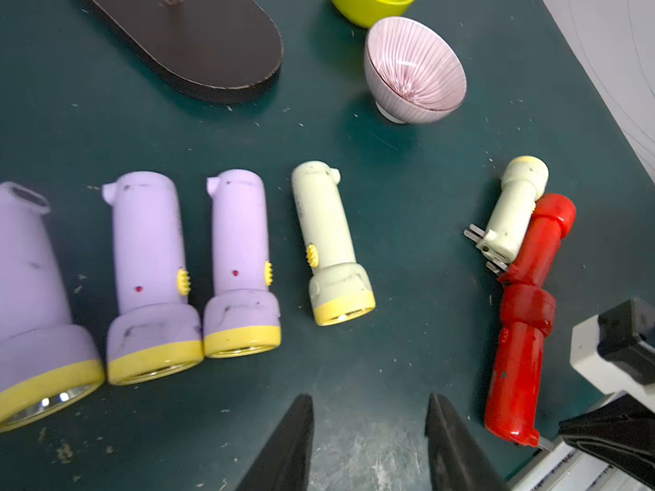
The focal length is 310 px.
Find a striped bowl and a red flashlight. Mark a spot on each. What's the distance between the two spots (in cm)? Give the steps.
Striped bowl: pixel (414, 69), depth ≈ 35.2 cm
Red flashlight: pixel (528, 303), depth ≈ 28.3 cm
Difference in the image plane ≈ 25.3 cm
Depth difference = 35.2 − 28.3 = 6.9 cm
Straight-line distance = √(difference in the image plane² + depth difference²) = √(25.3² + 6.9²) = 26.2 cm
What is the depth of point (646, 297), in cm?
40.4
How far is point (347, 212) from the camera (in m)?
0.283
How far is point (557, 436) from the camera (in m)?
0.287
